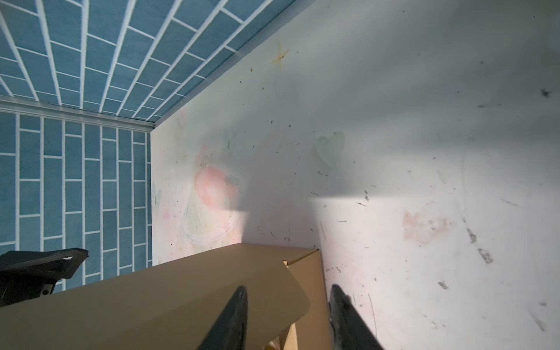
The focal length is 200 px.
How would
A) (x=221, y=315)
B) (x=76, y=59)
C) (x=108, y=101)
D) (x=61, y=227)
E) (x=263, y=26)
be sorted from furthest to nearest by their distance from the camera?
(x=61, y=227), (x=108, y=101), (x=76, y=59), (x=263, y=26), (x=221, y=315)

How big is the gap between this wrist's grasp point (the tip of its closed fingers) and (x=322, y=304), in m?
0.130

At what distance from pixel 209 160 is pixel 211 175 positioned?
30mm

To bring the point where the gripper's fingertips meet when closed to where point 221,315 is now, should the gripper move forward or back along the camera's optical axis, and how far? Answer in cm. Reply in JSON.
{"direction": "back", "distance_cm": 2.0}

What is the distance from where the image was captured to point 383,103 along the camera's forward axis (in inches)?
6.71

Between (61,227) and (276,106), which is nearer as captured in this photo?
(276,106)

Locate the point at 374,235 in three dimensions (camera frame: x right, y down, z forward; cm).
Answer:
(8.1, 4.4, 17.5)

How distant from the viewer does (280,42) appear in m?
0.256

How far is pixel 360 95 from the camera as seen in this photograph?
0.602 feet

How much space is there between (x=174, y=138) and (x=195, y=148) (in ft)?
0.442

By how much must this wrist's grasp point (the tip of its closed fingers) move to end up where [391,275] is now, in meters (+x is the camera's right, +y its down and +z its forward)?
(0.090, 0.022, 0.069)

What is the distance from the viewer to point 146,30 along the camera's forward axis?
0.306 meters

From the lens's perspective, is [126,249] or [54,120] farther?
[126,249]

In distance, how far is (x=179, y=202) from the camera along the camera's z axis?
503 millimetres

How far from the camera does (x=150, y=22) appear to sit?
292mm

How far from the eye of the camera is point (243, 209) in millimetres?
310

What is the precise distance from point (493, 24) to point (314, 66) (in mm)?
139

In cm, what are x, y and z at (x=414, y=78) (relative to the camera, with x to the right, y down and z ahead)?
(10.3, -7.6, 15.5)

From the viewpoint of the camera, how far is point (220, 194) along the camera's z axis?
14.23 inches

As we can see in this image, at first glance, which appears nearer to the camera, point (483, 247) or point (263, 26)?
point (483, 247)

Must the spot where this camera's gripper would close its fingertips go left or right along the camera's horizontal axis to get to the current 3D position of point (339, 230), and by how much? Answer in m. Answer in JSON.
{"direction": "right", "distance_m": 0.056}

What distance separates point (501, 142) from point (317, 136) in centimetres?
13.8

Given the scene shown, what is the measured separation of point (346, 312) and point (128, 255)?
2.859 ft

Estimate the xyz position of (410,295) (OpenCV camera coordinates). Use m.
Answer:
(0.101, 0.084, 0.155)

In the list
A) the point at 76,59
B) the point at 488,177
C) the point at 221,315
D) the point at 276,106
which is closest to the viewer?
the point at 221,315

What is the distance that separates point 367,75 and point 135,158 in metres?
0.813

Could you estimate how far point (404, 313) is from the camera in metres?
0.158
